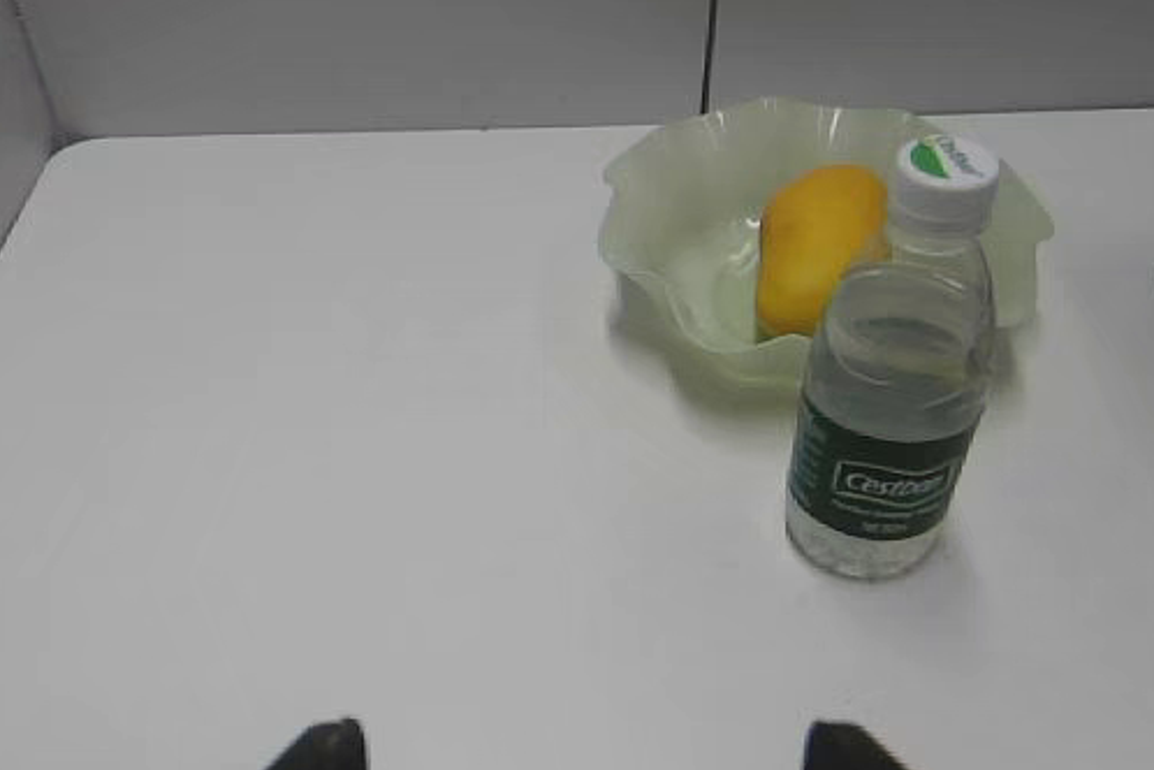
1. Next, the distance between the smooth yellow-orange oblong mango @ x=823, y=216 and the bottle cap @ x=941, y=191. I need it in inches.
Approximately 7.8 in
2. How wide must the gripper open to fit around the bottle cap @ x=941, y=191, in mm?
Approximately 30 mm
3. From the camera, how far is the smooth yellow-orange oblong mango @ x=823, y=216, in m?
Approximately 0.536 m
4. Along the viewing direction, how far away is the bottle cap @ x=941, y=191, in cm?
Approximately 34.2 cm
